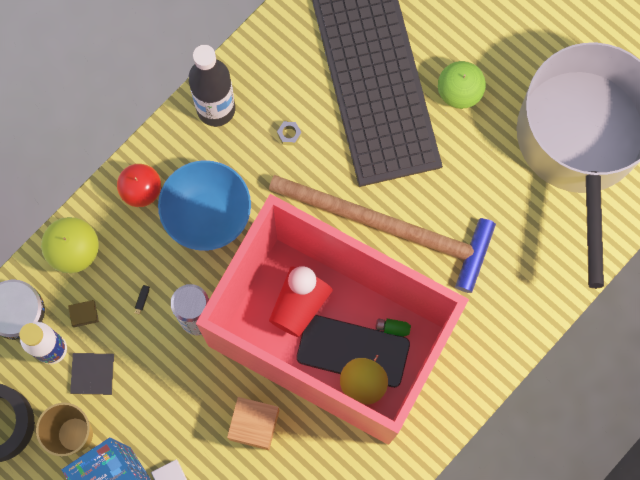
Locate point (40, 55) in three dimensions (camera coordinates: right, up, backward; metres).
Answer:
(-0.629, 0.415, -3.023)

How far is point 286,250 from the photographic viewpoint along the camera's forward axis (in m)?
2.00

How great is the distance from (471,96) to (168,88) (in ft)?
3.80

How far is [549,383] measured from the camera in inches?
113.01

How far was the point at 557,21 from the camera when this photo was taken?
6.851 feet

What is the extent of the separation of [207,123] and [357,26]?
0.28 metres

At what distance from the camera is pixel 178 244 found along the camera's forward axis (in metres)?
2.01

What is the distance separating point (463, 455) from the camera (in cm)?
283.7

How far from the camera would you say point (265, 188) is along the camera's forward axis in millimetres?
2028

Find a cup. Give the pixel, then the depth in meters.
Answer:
[64, 430], 1.944 meters

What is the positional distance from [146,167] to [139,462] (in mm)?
429

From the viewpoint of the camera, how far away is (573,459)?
2.84 metres

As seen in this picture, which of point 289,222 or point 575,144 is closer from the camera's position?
point 289,222

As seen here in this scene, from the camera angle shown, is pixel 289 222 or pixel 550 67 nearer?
pixel 289 222

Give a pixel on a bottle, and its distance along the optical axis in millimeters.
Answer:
(211, 88), 1896 millimeters

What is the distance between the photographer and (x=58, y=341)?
1908 mm

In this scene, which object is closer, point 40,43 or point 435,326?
point 435,326

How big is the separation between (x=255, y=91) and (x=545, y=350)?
0.59 m

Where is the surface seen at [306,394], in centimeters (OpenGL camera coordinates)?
(-1.9, -21.6, -188.1)
